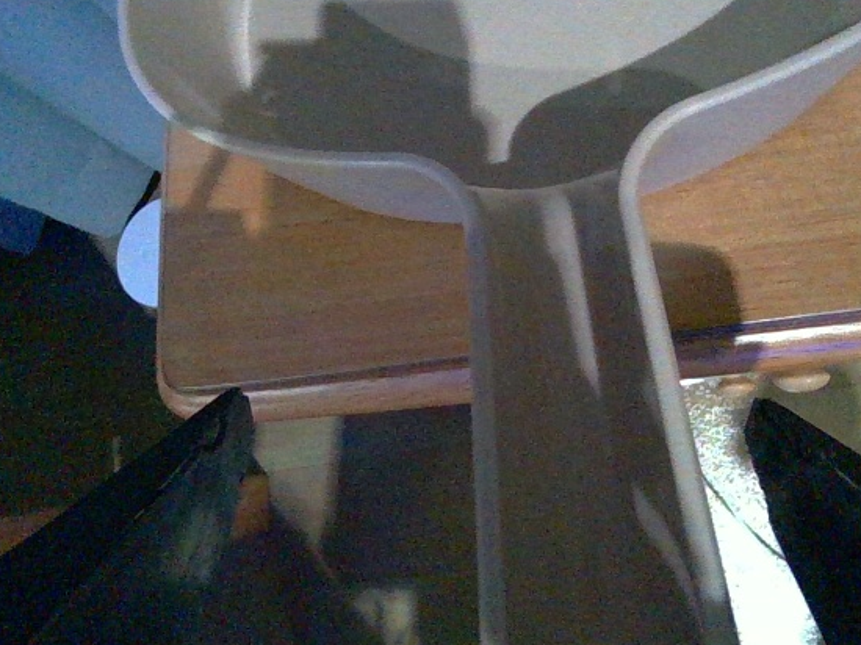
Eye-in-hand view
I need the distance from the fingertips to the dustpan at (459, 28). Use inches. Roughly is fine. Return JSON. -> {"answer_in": 6}
